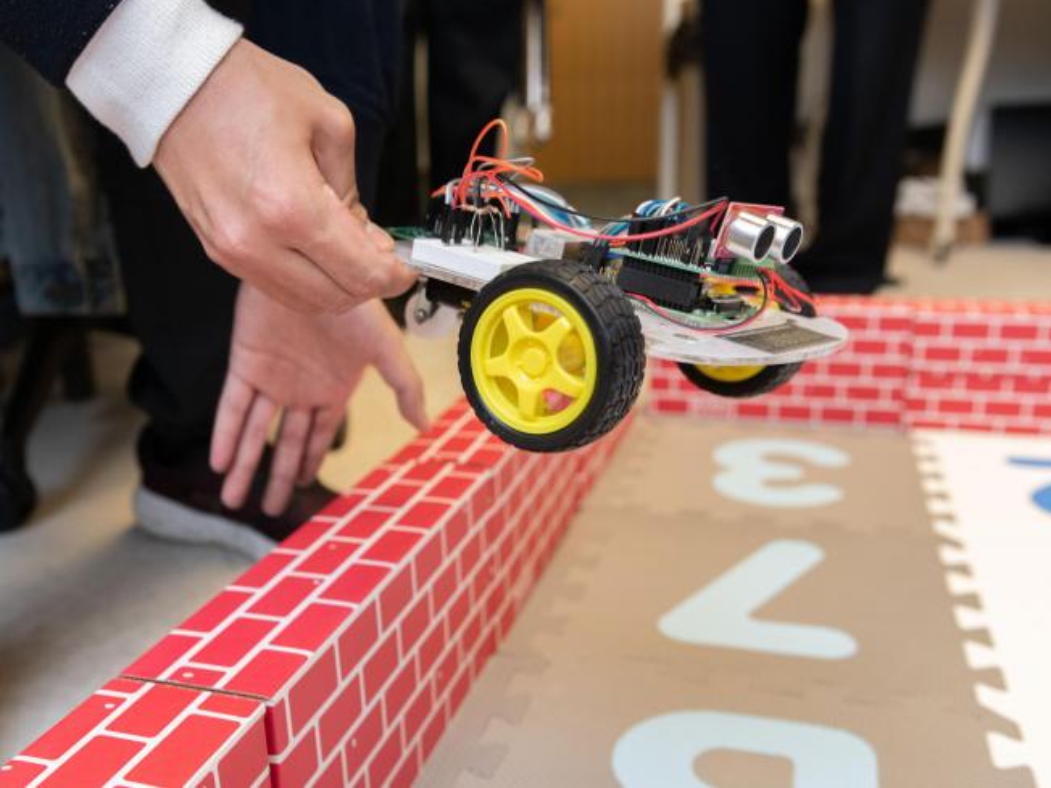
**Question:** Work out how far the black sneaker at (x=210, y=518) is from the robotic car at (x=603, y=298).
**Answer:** 65.3 centimetres

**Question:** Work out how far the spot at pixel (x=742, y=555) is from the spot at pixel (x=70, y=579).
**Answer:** 50.1 centimetres

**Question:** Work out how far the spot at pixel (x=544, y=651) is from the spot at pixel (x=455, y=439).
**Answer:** 15.3 centimetres

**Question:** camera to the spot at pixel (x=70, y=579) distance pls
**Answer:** 100.5 centimetres

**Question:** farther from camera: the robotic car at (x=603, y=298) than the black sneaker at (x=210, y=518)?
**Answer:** No

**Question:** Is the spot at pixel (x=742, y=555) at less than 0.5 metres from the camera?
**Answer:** No

